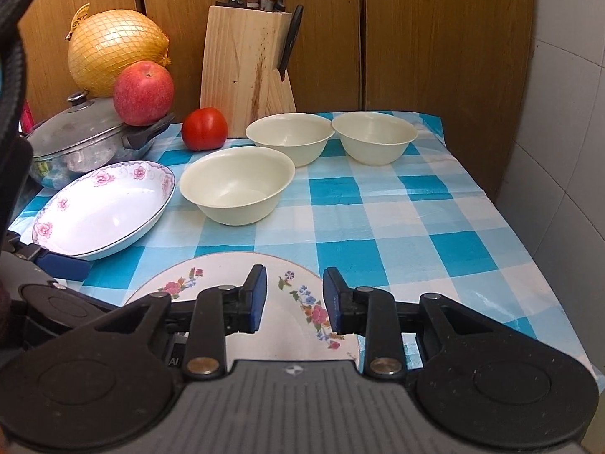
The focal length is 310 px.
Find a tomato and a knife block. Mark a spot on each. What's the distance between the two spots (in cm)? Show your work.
Tomato: at (203, 128), depth ≈ 43.6 cm
Knife block: at (243, 83), depth ≈ 44.5 cm
Difference in the image plane ≈ 9.1 cm
Depth difference = 44.5 − 43.6 = 0.9 cm
Total distance = √(difference in the image plane² + depth difference²) = √(9.1² + 0.9²) = 9.1 cm
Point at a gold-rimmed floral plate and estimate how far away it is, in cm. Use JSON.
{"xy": [294, 332], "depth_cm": 20.6}
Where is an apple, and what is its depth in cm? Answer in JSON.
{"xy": [143, 91], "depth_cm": 33.2}
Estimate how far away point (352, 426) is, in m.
0.04
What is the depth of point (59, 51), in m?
0.47
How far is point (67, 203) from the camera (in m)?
0.33
